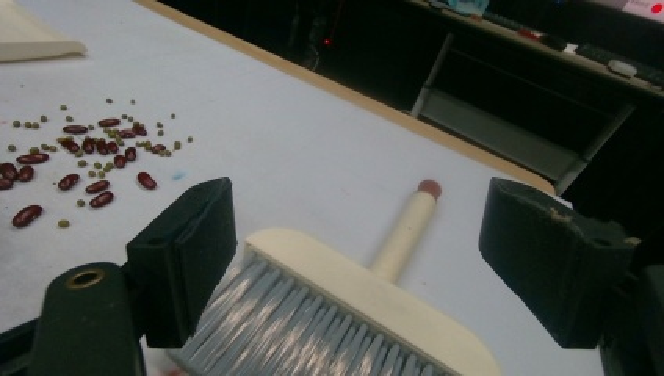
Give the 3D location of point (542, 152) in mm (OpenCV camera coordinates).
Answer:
(965, -160, 1546)

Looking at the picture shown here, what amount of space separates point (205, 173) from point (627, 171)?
173.8 centimetres

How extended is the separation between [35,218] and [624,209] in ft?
6.25

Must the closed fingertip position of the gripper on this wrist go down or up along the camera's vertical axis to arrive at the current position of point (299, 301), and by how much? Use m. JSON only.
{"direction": "down", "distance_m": 0.059}

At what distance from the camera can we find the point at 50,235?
0.20 m

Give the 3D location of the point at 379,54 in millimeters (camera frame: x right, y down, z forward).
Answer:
(254, -701, 1782)

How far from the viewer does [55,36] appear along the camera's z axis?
382 millimetres

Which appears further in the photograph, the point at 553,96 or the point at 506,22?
the point at 553,96

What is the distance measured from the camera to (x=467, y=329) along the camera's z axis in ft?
0.69

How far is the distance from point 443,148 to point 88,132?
375 millimetres

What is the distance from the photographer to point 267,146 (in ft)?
1.08

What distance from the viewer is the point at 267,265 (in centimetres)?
21.0

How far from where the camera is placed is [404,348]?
0.19 m

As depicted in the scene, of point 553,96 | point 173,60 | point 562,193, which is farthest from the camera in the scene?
point 562,193

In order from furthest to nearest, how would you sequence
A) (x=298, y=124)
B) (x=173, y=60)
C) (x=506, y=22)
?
(x=506, y=22) > (x=173, y=60) > (x=298, y=124)

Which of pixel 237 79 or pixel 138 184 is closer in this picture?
pixel 138 184

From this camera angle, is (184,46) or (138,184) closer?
(138,184)

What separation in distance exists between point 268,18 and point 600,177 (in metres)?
1.62

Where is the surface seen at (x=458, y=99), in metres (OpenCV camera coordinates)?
(0.604, -0.421, 1.618)

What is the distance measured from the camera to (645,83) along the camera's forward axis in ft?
3.09

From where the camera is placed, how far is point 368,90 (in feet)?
6.23

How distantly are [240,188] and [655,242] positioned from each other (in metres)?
1.83

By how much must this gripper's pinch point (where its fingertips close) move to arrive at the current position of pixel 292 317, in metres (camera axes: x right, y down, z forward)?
(-0.031, 0.065, 0.076)

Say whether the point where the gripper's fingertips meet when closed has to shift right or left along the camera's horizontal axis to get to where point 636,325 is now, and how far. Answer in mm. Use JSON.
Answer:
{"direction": "right", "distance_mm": 44}

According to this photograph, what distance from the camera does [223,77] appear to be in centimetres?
42.3

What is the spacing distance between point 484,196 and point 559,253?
0.32 meters

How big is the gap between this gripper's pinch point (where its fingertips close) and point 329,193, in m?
0.19
